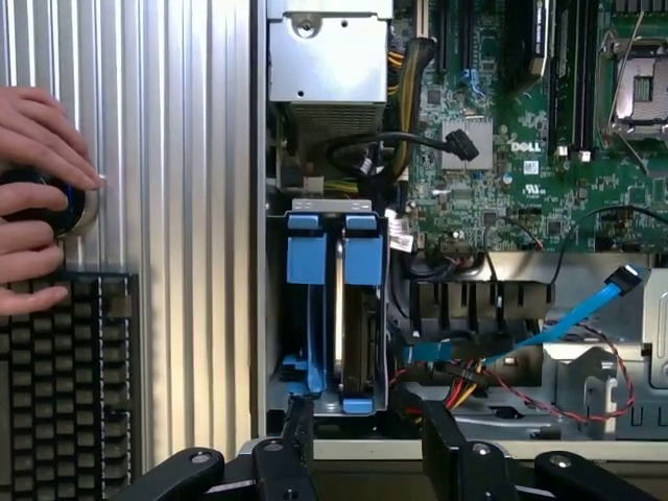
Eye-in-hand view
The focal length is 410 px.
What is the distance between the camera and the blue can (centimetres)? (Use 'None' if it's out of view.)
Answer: None
